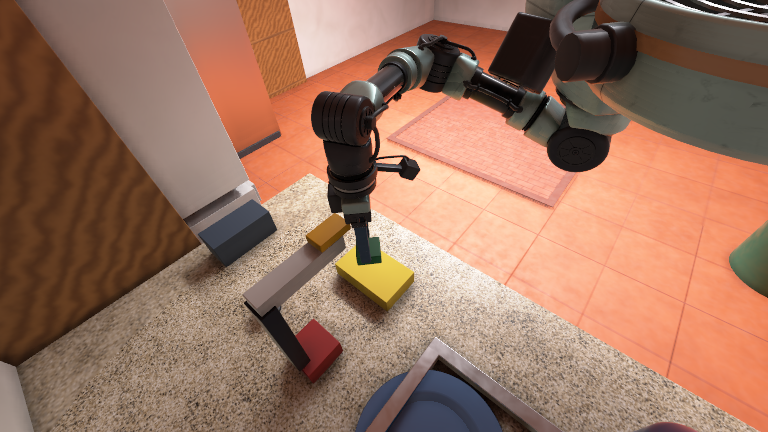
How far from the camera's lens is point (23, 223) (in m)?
0.649

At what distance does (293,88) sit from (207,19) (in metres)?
1.693

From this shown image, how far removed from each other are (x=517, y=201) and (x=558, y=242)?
424 mm

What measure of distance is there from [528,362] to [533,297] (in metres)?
1.248

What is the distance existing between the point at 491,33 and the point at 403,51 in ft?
17.628

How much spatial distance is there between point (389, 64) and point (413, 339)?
57.2 centimetres

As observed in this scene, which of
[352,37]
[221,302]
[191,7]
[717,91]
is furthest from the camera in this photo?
[352,37]

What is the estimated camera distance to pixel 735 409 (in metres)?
1.362

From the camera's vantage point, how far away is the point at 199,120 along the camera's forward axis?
0.869m

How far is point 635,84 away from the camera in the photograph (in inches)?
8.68

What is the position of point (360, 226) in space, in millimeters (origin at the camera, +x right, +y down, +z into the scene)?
(-35, 16, 463)

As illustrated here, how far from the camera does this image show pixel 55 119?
0.619m

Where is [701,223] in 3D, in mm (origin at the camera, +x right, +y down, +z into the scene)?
(2103, 50, 2073)

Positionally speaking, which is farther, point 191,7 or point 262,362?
point 191,7

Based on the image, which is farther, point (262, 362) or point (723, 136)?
point (262, 362)

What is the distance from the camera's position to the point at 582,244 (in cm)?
201.6

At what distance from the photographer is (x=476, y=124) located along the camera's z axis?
3.066 metres

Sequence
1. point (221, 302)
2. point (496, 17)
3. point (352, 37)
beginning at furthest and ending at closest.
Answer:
point (496, 17) → point (352, 37) → point (221, 302)

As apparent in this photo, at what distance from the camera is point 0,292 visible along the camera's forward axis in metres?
0.669

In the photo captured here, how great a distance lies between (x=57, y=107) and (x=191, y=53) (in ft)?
6.844

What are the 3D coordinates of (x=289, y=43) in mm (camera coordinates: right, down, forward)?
(-1106, -2020, 3665)

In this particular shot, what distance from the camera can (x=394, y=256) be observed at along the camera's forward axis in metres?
0.885

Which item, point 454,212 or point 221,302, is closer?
point 221,302
